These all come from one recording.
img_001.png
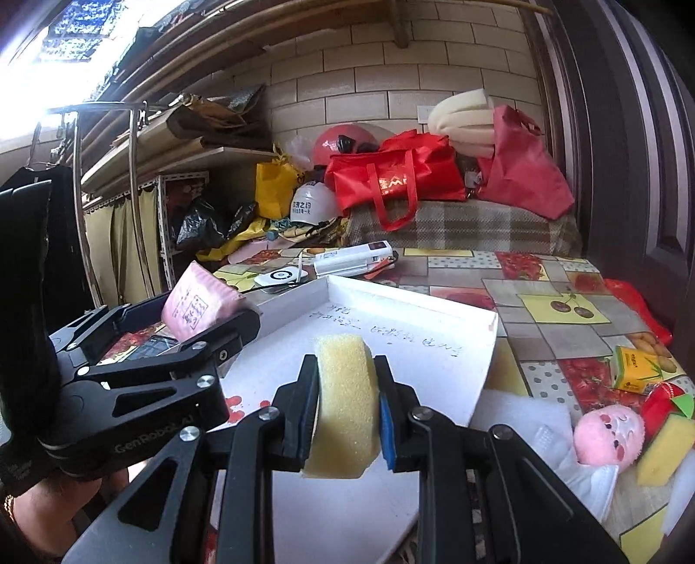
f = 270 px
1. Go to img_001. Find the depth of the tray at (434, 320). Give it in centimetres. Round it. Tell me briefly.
Somewhere near 31 centimeters.
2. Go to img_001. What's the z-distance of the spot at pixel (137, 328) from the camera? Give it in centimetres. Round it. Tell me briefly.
Roughly 14 centimeters from the viewpoint.
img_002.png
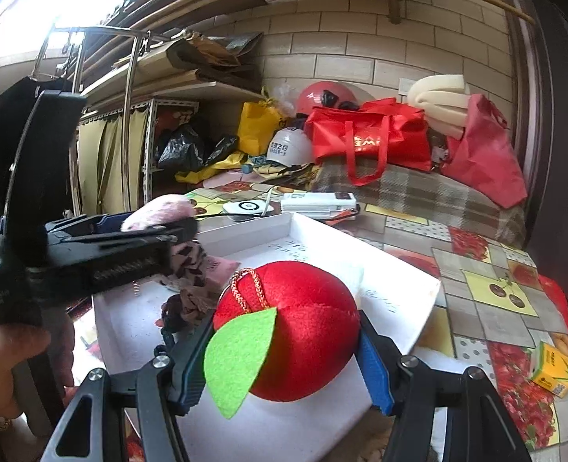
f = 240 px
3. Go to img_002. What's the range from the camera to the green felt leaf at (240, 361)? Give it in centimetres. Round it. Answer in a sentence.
I'd estimate 7 centimeters.
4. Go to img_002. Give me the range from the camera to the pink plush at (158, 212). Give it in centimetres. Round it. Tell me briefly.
17 centimeters or so.
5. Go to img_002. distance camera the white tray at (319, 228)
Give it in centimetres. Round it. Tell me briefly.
Depth: 35 centimeters.
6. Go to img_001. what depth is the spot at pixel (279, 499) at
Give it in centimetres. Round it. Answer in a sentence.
It's roughly 13 centimeters from the lens.
